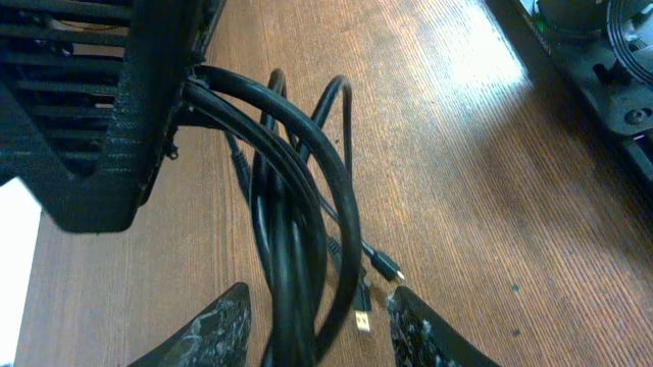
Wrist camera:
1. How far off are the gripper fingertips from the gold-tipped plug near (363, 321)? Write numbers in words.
Seven inches.
